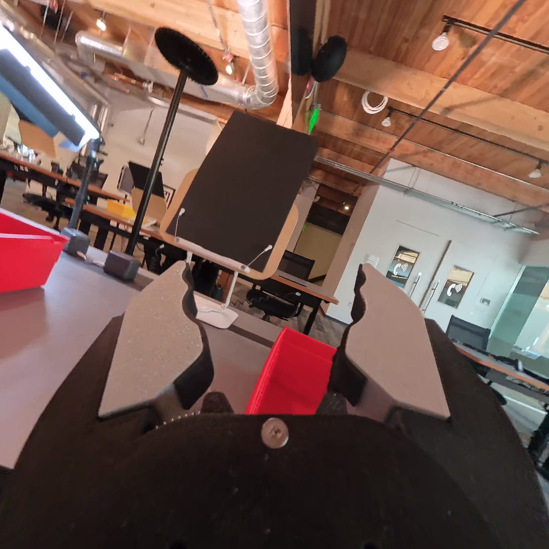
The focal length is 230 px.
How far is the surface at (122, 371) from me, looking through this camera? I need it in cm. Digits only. 7
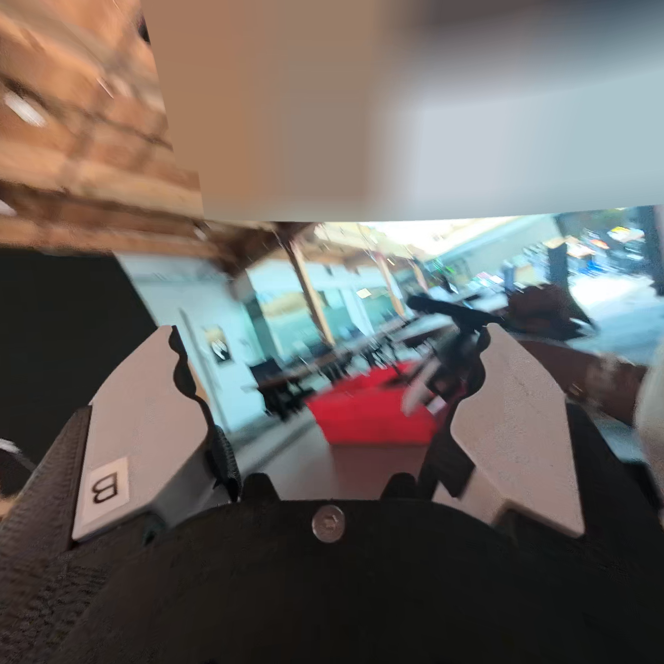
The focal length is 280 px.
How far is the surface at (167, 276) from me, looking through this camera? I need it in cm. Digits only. 484
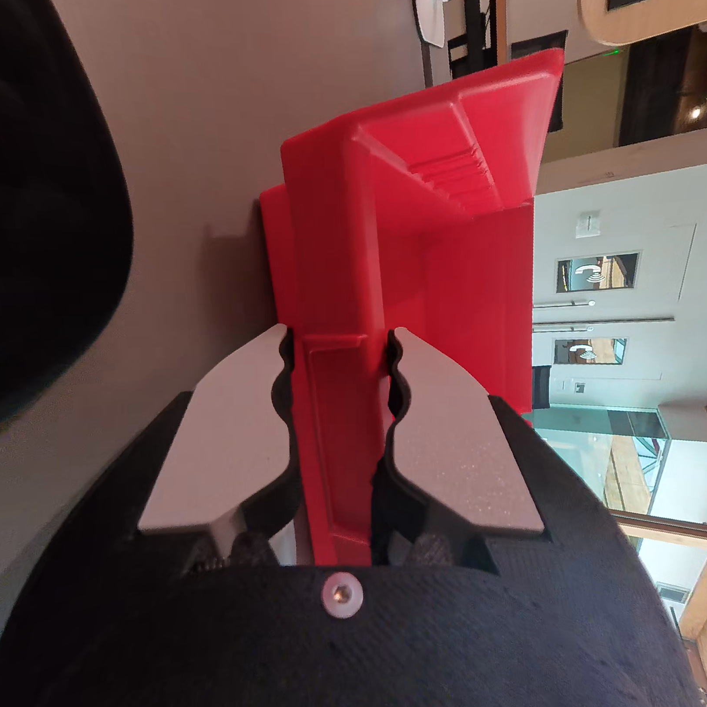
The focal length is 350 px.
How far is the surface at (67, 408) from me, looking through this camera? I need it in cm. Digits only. 8
